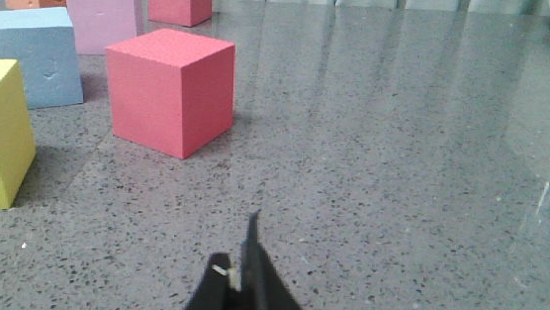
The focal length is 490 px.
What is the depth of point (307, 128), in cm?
35.5
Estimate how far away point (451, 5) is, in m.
0.710
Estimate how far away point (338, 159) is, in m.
0.316
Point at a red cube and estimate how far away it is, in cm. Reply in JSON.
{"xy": [170, 77], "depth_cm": 28.6}
